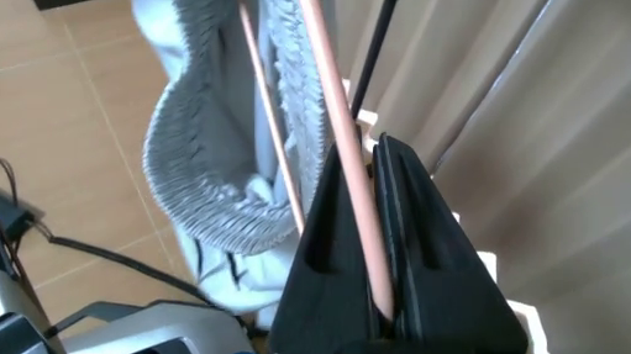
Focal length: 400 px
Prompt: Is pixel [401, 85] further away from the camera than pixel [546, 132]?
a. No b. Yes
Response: b

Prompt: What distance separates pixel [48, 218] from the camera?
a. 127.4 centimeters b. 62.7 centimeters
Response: a

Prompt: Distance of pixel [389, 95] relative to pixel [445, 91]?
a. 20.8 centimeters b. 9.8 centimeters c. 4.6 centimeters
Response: a

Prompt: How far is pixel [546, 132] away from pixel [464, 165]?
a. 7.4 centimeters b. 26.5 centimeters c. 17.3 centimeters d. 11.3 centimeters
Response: b

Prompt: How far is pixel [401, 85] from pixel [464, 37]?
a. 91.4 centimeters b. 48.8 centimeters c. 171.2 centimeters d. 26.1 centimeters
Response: d

